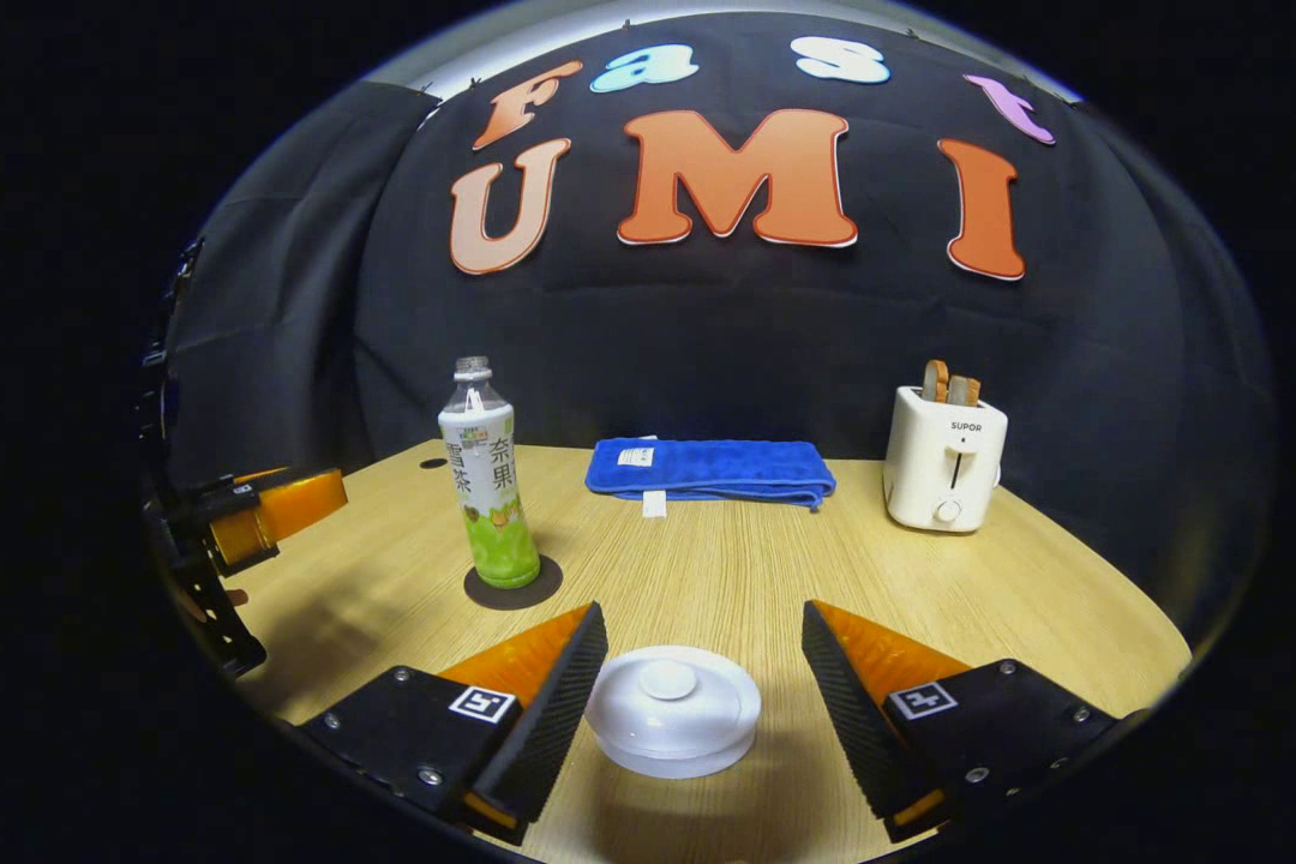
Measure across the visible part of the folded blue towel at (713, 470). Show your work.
True size ≈ 37.1 cm
Edge pixels: (589, 463), (834, 477)
Size in pixels = √((834 - 589)² + (477 - 463)²) = 245 px
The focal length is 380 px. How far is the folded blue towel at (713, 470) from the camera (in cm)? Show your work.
Depth = focal length × true size / size in pixels = 380 × 37.1 / 245 = 57.5 cm
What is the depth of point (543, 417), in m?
0.70
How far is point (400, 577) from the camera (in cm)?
26.7
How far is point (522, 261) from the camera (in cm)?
57.3
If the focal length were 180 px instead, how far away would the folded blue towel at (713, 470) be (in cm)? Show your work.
Depth = focal length × true size / size in pixels = 180 × 37.1 / 245 = 27.3 cm
